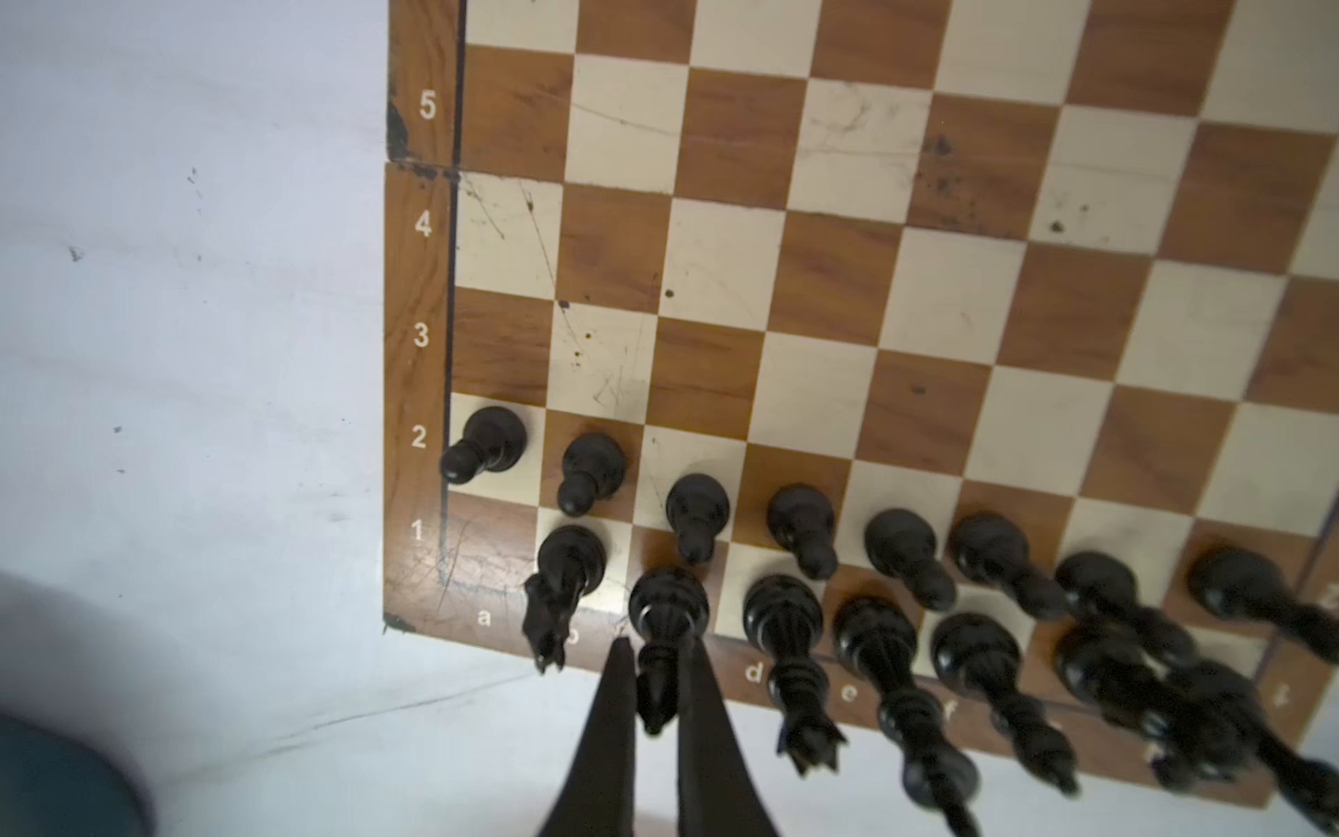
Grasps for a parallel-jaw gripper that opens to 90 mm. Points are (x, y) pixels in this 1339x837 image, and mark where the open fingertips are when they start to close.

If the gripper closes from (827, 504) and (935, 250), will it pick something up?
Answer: No

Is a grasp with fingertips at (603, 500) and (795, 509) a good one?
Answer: No

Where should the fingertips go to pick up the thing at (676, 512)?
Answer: [[697, 448], [698, 569]]

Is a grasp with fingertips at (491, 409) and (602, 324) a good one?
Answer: No

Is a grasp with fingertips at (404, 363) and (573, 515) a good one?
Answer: No

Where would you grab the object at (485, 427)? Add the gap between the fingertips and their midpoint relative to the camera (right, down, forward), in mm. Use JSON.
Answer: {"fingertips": [[446, 389], [537, 485]], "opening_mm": 32, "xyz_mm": [-40, 10, 116]}

